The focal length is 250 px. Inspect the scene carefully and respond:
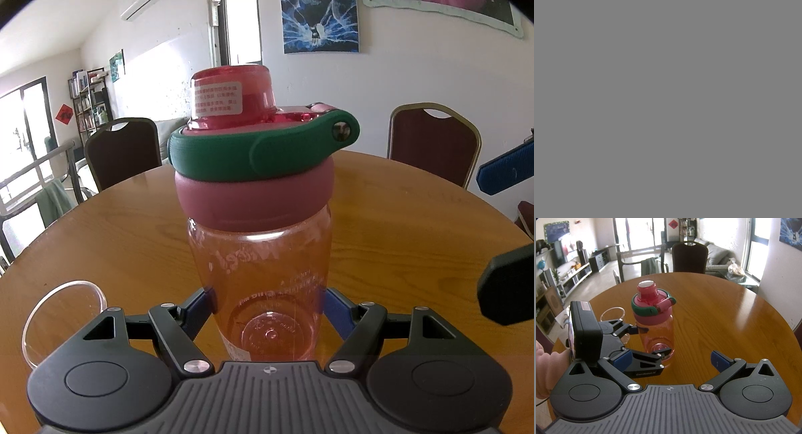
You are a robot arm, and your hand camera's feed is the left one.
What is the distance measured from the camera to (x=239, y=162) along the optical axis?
76mm

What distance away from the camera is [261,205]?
3.34 inches

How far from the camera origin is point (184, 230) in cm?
34.8

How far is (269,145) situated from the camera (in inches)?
2.88

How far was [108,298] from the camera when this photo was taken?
24.8 cm

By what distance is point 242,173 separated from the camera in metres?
0.078

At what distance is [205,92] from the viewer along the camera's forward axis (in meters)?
0.071

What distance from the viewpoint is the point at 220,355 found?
0.193 meters

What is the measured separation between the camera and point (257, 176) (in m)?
0.079
